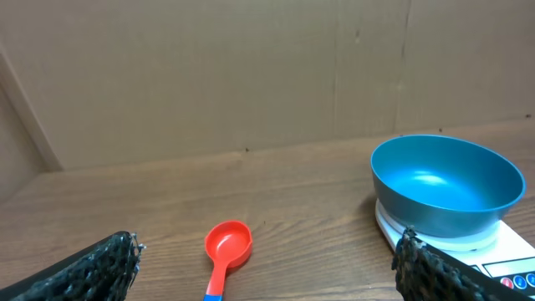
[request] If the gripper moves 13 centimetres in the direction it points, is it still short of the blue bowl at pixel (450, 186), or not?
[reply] yes
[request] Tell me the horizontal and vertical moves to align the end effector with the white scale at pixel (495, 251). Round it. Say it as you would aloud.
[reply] right: twenty-seven centimetres, down: eighteen centimetres
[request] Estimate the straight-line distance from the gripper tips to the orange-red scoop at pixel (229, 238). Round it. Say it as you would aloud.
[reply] thirty-one centimetres
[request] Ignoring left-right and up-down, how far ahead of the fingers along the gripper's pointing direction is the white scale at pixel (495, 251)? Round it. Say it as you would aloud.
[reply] seventeen centimetres
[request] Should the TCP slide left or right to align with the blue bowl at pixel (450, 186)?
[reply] right
